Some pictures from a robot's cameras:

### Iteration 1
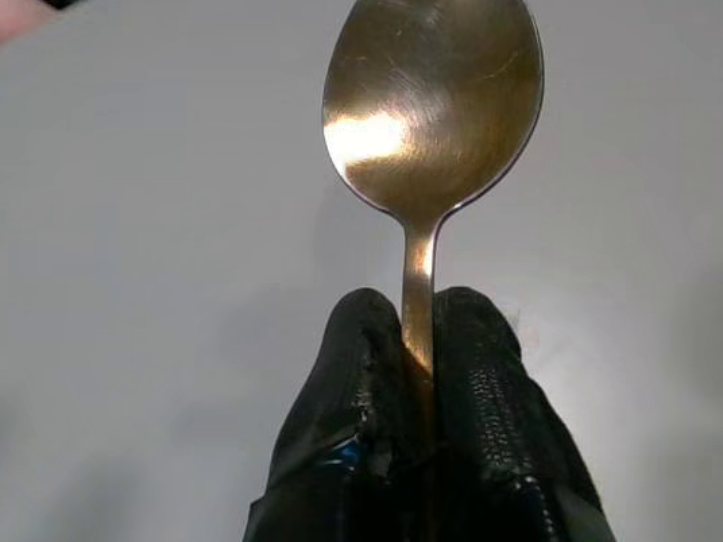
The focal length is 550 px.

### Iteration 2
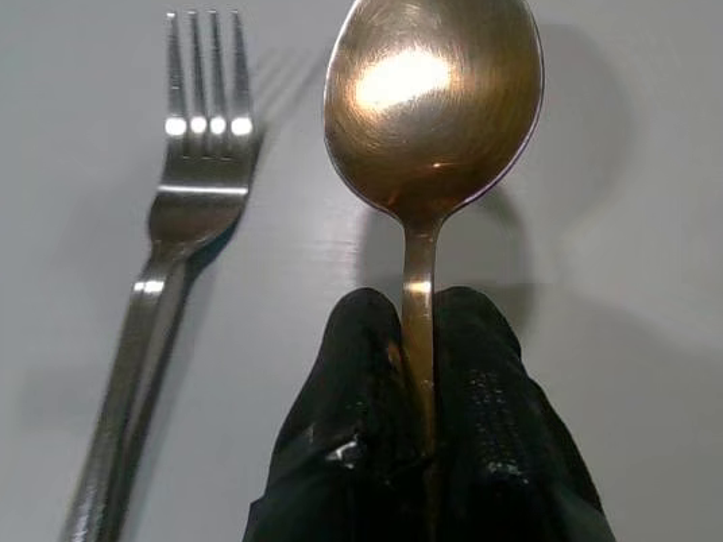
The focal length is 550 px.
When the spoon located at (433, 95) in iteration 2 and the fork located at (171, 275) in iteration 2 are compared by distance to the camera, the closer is the spoon.
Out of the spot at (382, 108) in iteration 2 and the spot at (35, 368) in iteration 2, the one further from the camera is the spot at (35, 368) in iteration 2.
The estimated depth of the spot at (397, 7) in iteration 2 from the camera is 10.9 cm.
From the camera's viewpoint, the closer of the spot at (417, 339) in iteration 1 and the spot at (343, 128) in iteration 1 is the spot at (417, 339) in iteration 1.
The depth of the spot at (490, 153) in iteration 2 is 10.6 cm.
